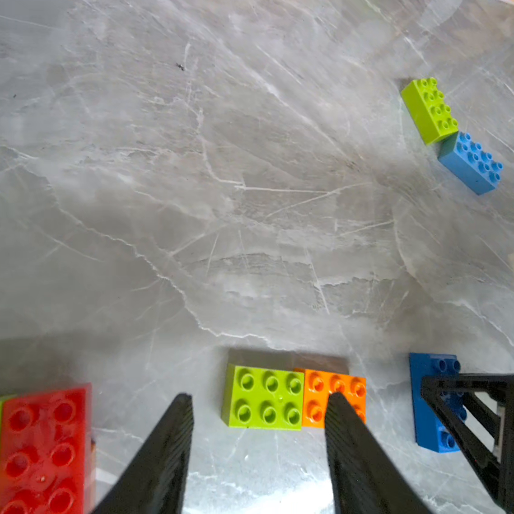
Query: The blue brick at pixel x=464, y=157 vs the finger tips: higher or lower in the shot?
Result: Higher.
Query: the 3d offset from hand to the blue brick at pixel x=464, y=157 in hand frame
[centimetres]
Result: Right by 21.4 cm, up by 1.7 cm, forward by 25.6 cm.
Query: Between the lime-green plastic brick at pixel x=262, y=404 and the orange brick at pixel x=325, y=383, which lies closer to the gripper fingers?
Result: The lime-green plastic brick.
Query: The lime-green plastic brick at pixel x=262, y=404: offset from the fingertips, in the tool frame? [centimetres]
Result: Right by 0.2 cm, down by 8.0 cm, forward by 6.1 cm.
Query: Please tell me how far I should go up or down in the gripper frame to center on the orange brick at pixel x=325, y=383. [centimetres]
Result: Down by 8.4 cm.
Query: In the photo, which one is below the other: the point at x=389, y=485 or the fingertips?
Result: The point at x=389, y=485.
